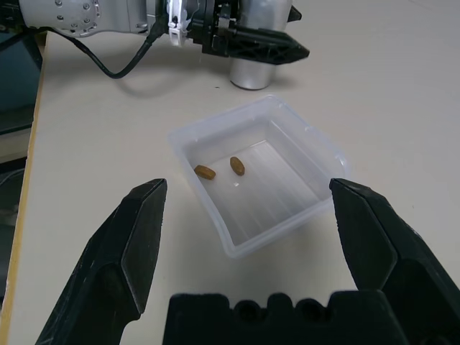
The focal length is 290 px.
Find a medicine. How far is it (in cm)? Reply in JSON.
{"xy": [236, 165], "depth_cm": 23.0}
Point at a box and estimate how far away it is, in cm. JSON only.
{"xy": [251, 172], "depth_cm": 23.8}
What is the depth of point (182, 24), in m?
0.250
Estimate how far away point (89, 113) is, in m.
0.289
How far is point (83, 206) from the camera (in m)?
0.216
